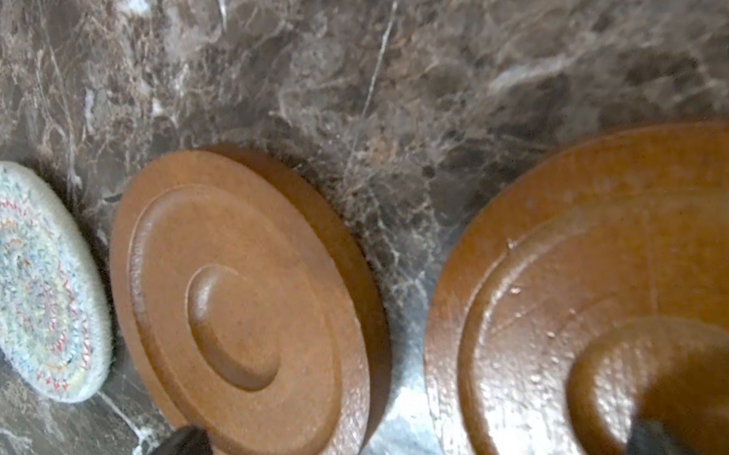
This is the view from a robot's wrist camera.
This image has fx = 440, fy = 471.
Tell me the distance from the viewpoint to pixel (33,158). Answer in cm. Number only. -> 20.4
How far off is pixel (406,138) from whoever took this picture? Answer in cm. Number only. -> 10.7
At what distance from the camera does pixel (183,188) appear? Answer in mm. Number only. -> 140
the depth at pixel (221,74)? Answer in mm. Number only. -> 134
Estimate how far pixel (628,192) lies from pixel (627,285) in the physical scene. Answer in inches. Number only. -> 0.7
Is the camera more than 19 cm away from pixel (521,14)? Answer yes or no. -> no
